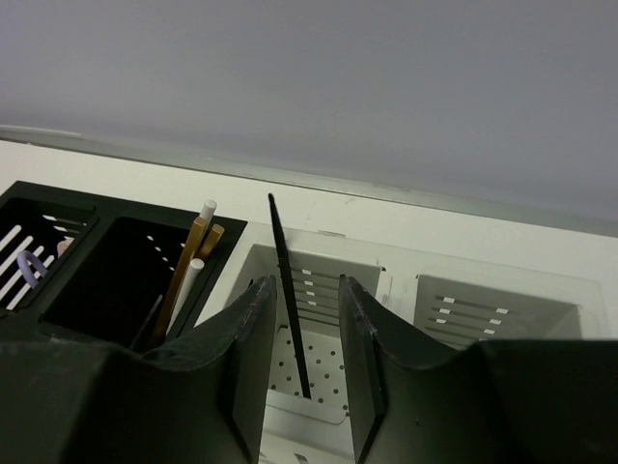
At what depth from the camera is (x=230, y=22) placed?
33.9 centimetres

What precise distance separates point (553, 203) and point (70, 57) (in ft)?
1.82

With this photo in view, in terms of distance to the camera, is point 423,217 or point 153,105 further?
point 153,105

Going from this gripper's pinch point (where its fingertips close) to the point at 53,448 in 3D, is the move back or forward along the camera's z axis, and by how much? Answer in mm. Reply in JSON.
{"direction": "back", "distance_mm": 113}

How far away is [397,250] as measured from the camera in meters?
0.21

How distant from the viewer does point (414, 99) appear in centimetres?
34.1

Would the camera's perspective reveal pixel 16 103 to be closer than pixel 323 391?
No

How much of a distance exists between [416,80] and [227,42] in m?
0.18

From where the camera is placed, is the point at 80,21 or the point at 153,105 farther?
the point at 153,105

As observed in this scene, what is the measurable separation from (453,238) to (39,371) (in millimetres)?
369

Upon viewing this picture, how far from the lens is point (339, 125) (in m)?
0.39

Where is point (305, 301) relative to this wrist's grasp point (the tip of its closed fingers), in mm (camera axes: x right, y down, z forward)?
(0, 26, 106)

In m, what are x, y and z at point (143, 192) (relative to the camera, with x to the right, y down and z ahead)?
(-0.193, -0.045, 0.451)

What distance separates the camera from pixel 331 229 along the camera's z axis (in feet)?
1.26

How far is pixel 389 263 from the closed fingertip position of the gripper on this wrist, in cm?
6.8

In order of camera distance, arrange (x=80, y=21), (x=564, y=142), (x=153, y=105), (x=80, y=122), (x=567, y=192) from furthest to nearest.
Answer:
(x=80, y=122)
(x=153, y=105)
(x=80, y=21)
(x=567, y=192)
(x=564, y=142)

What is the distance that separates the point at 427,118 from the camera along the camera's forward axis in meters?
0.35

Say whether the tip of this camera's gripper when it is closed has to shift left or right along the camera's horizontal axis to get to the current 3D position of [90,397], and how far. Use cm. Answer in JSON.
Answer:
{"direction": "left", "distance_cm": 2.3}

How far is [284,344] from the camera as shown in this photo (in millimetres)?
292

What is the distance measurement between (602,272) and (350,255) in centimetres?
26.3

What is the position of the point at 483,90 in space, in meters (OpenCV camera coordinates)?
(0.148, -0.117, 0.314)

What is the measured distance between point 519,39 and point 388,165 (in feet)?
0.55

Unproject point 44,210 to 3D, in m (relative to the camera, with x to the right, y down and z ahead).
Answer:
(-0.185, -0.014, 0.267)

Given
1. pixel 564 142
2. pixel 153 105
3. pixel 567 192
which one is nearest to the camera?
pixel 564 142

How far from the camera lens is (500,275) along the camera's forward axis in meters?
0.19

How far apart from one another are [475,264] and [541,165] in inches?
8.62

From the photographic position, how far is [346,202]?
1.337 feet
